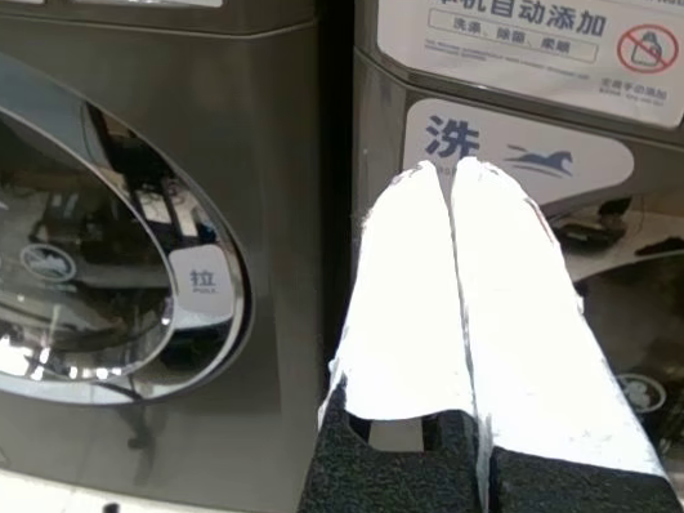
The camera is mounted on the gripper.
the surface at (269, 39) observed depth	0.56 m
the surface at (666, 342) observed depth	0.67 m
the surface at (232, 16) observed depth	0.54 m
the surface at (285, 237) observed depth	0.73 m
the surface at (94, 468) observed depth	1.18 m
